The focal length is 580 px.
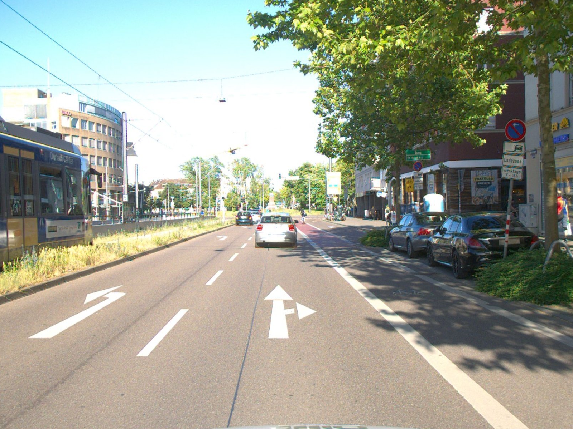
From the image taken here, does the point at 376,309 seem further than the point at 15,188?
No

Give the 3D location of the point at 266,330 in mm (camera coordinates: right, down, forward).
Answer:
(-246, 1407, 7331)

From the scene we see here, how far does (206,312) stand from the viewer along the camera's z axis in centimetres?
850

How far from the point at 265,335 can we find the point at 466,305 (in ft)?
13.2

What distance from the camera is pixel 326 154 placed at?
85.3ft

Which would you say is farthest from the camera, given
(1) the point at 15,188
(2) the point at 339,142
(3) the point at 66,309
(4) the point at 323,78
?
(2) the point at 339,142

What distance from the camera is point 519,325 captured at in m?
7.74

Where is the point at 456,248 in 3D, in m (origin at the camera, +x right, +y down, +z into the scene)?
(4.07, 0.78, 13.80)

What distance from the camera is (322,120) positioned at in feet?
89.1

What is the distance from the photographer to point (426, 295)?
10.6 meters

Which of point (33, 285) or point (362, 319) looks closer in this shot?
point (362, 319)

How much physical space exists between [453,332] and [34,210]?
10.2 meters

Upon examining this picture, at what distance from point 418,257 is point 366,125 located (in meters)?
9.17

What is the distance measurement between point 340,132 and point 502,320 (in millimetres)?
21725

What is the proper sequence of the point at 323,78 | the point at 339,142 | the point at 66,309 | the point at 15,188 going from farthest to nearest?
the point at 339,142 → the point at 15,188 → the point at 323,78 → the point at 66,309

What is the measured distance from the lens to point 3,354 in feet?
19.8

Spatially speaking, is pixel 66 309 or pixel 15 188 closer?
pixel 66 309

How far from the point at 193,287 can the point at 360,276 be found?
4.30 m

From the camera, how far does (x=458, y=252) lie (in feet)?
43.6

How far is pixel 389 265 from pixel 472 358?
10.6 meters

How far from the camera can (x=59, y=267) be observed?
1266 cm

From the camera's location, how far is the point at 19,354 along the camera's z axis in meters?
6.08

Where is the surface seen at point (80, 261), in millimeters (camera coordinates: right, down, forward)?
(-4972, 1082, 14009)
